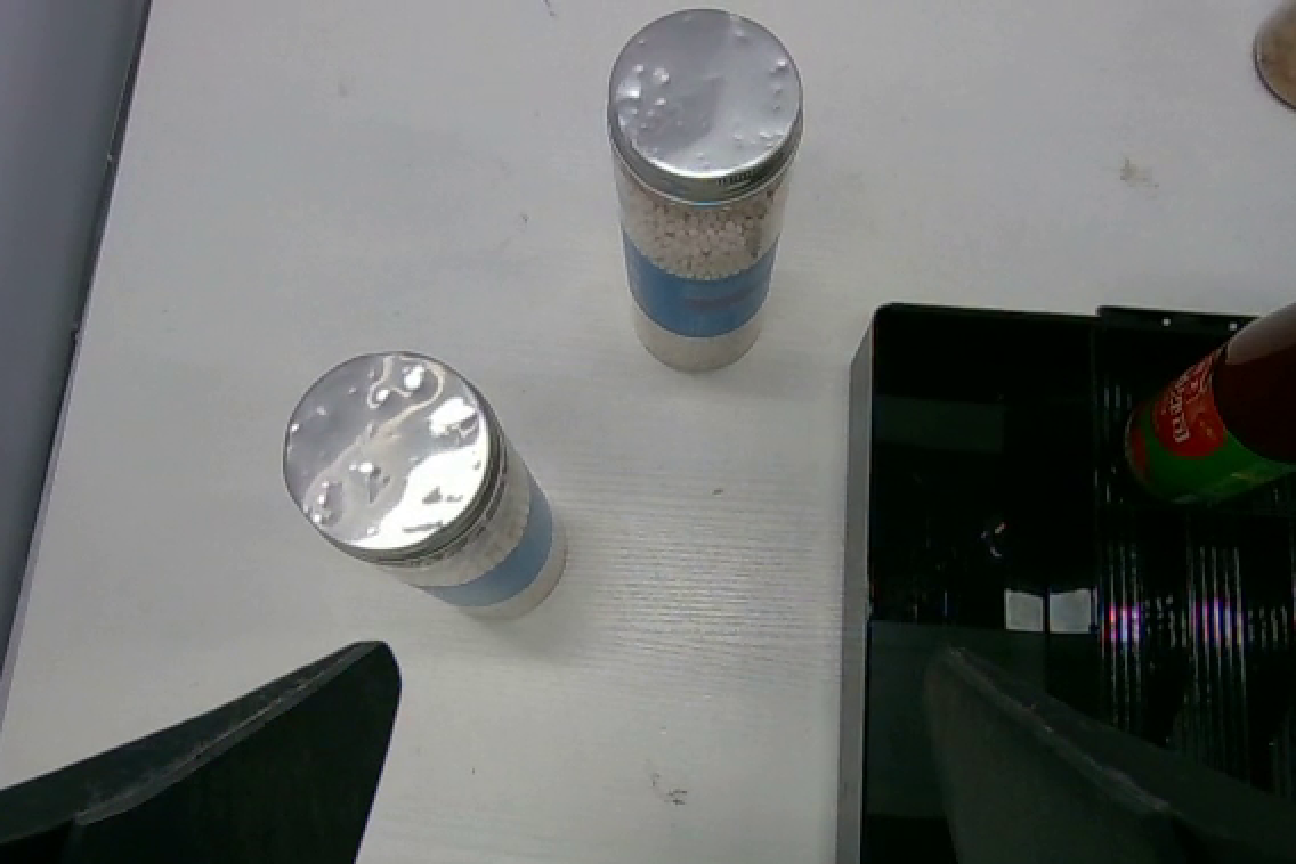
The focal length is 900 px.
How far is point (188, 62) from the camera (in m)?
0.425
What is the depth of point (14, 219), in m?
0.409
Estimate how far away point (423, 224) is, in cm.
41.0
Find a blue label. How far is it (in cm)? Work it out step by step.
Position in the image: (694, 308)
Opposite edges: (631, 283), (766, 293)
Apparent size = √((766 - 631)² + (293 - 283)²) = 135 px
Physical size ≈ 5.2 cm
Distance = focal length × physical size / apparent size = 900 × 5.2 / 135 = 34.7 cm
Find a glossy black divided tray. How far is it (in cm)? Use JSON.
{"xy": [1253, 632], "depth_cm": 37.2}
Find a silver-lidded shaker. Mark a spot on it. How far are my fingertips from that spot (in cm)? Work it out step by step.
Where the fingertips would meet: at (662, 662), depth ≈ 14.9 cm
Silver-lidded shaker: at (400, 466), depth ≈ 23.6 cm
Forward = object depth - fingertip depth = 23.6 - 14.9 = 8.7 cm
Right of the fingertips ≈ -7.3 cm
Down from the fingertips ≈ -4.2 cm
Distance = √(forward² + right² + down²) = √(8.7² + (-7.3)² + (-4.2)²) = 12.1 cm
